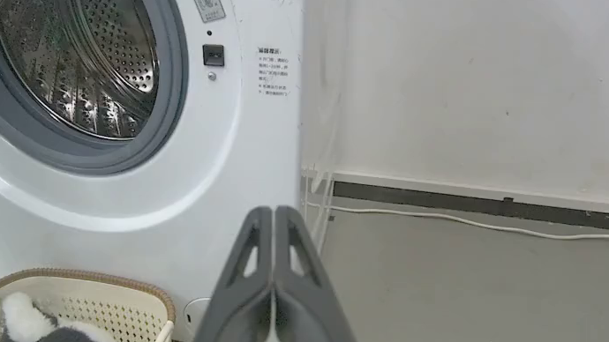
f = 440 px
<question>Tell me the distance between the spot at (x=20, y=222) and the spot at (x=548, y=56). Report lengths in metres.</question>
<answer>0.968</answer>
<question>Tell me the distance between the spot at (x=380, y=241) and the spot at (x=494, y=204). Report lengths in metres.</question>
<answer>0.284</answer>
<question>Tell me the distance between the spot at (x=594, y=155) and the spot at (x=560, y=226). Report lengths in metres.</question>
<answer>0.170</answer>
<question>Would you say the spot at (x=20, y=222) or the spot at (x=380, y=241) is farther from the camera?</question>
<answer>spot at (x=380, y=241)</answer>
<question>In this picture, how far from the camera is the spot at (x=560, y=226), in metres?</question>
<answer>1.011</answer>
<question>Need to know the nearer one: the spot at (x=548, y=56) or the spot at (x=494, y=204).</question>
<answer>spot at (x=548, y=56)</answer>
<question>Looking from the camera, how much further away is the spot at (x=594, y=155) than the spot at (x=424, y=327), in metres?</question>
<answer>0.191</answer>
